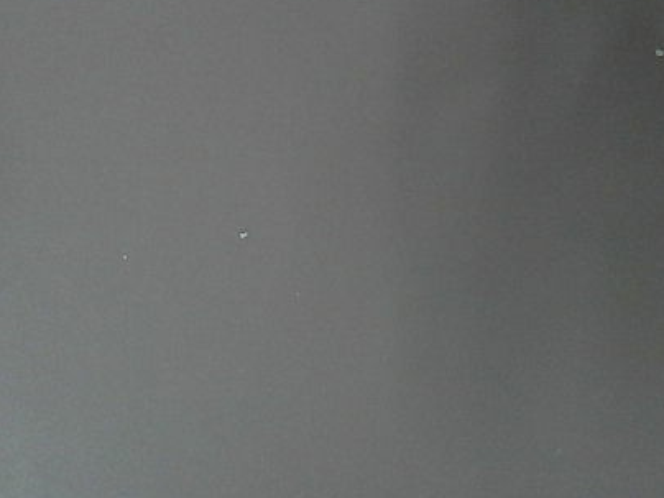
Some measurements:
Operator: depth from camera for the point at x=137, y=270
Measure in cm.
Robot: 31.8
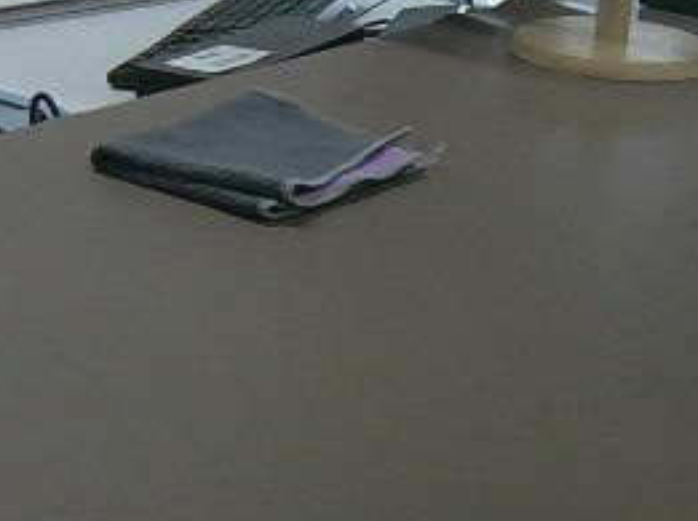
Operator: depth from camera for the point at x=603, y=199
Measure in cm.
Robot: 61.6
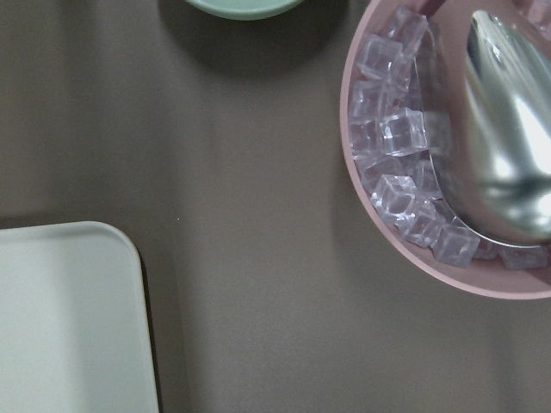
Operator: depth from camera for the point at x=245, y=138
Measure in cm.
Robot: 29.4
